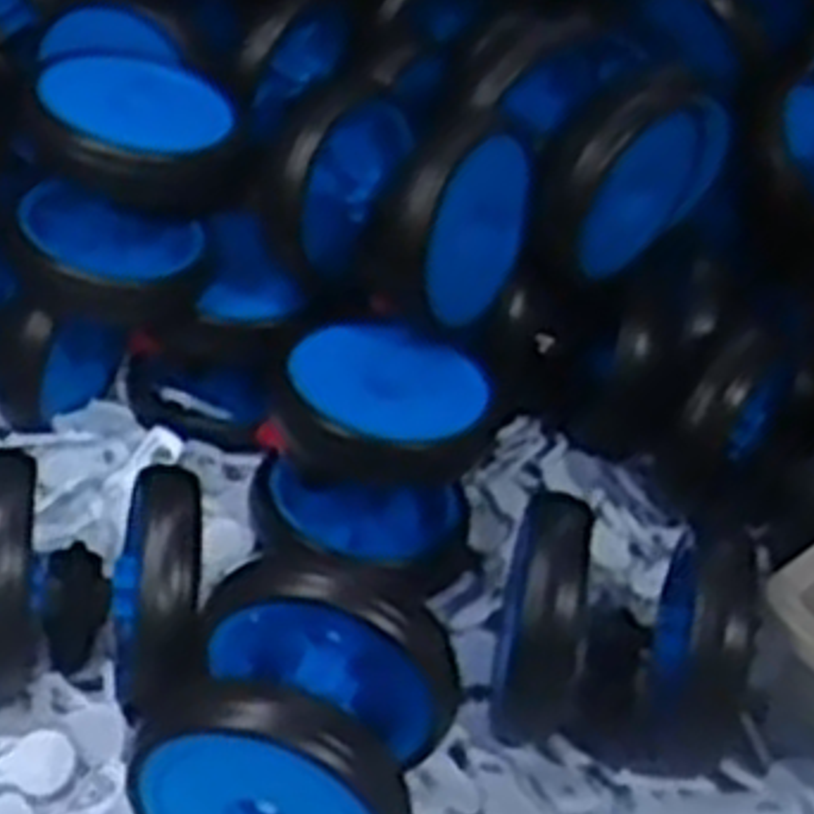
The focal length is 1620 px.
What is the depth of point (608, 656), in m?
0.828
